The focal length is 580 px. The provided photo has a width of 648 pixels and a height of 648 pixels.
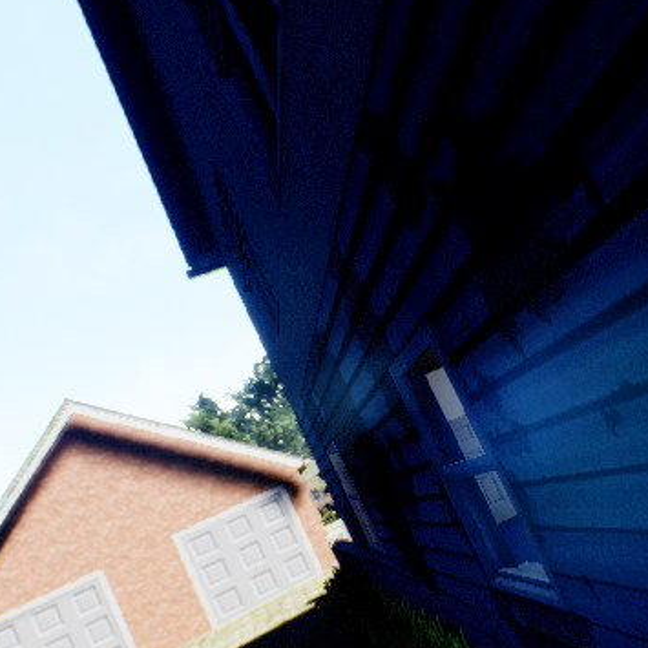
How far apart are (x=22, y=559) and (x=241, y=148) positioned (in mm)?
16080

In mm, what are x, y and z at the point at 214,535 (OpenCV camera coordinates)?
(-3248, 6498, 17865)

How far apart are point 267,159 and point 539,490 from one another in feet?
12.5

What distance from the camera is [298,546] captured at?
1789cm

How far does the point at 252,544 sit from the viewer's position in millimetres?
17840

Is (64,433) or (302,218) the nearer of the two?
(302,218)

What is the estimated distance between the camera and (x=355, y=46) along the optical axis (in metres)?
2.64

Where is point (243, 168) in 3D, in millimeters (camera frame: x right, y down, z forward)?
(-713, -1440, 6089)

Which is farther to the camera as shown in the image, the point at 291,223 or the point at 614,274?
the point at 291,223

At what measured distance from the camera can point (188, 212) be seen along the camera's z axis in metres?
11.3

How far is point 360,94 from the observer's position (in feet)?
9.05

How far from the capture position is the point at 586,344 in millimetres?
1737

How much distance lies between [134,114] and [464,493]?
8554mm

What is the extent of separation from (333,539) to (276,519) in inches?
156

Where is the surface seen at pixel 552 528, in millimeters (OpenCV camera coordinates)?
(1023, 923, 2410)

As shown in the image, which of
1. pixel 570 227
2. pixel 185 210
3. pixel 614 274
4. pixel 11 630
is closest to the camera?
pixel 614 274

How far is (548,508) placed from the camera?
7.80 feet

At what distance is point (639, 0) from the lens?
1206 mm

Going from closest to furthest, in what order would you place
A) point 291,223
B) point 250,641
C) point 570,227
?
point 570,227
point 291,223
point 250,641

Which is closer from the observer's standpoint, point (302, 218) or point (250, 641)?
point (302, 218)

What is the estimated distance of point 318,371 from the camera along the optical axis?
6611mm

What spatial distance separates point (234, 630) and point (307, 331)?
42.4 ft

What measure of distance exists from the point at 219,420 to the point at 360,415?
3934 cm
